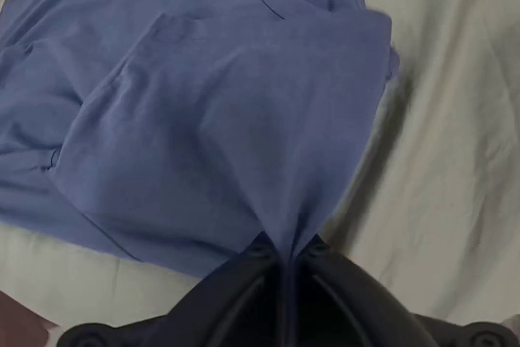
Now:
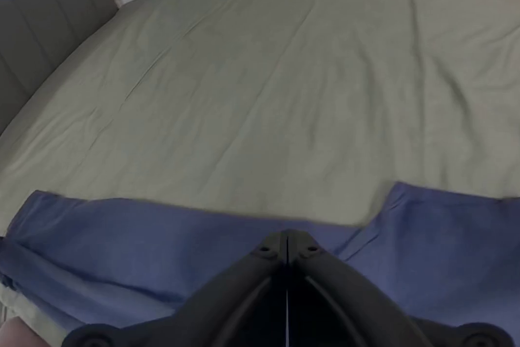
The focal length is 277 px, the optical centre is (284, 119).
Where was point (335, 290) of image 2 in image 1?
on the gripper
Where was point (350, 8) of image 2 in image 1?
out of view
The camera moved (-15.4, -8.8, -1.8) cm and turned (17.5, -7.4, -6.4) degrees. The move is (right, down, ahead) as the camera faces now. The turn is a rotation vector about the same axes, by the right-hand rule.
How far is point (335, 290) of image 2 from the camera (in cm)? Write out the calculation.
Same point in image 1: it moves with the camera, so can't triangulate
Estimated depth ~ 6.3 cm
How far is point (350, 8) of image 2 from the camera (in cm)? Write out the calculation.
Same point in image 1: out of view, so can't triangulate
Estimated depth ~ 52.9 cm
